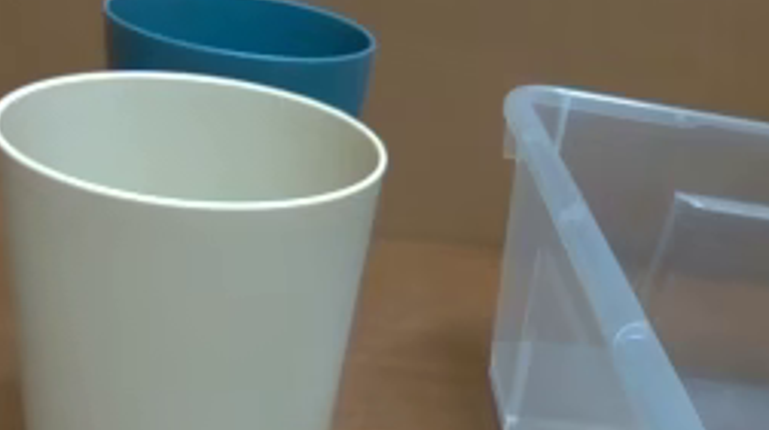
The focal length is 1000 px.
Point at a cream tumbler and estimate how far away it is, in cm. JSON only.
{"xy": [224, 141], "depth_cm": 26.8}
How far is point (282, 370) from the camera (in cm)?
23.0
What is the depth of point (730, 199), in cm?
48.9
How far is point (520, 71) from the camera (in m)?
0.58
